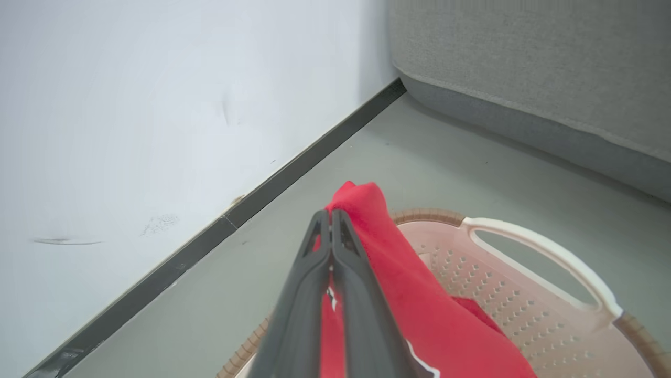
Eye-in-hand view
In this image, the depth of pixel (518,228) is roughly 7.1 inches.
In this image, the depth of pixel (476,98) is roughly 14.6 inches.
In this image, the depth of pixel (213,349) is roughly 13.6 inches.
